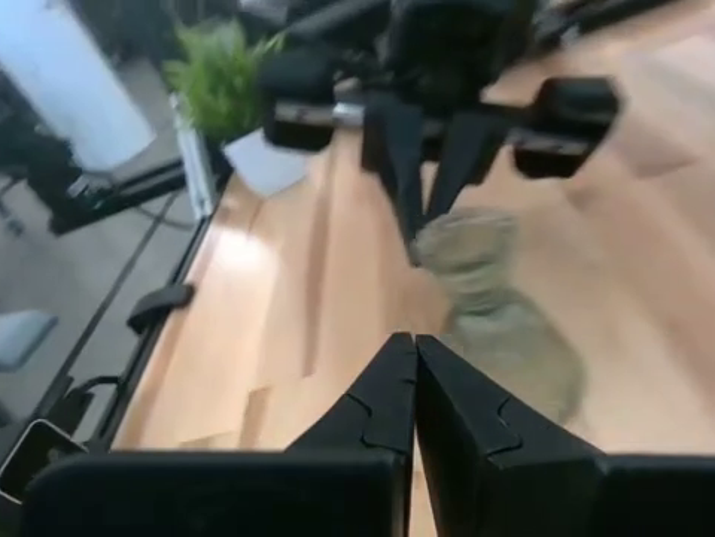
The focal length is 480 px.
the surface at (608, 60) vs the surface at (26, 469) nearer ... surface at (26, 469)
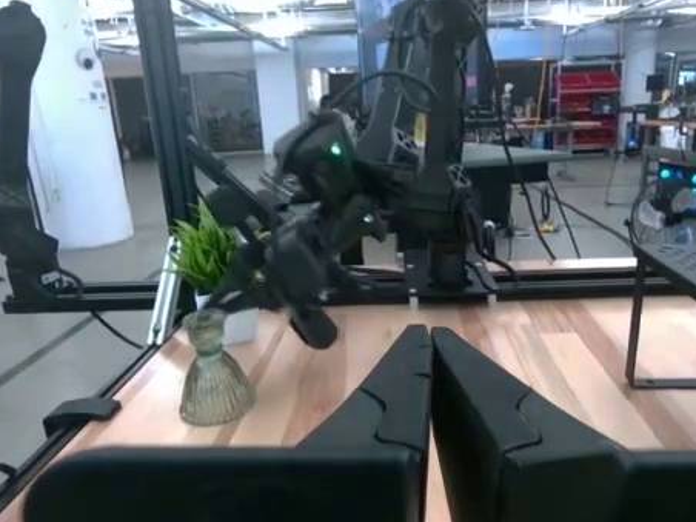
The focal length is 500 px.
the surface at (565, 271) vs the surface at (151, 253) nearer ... surface at (565, 271)
